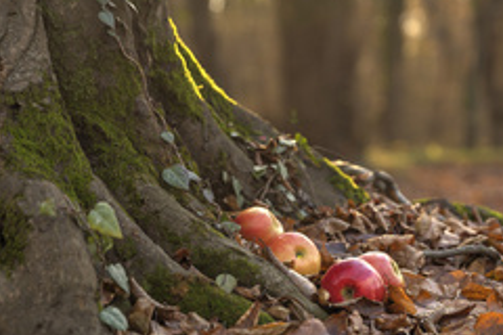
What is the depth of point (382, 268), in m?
3.65
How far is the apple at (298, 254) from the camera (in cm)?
373.6
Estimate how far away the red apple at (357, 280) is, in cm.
347.1
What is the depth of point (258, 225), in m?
3.91
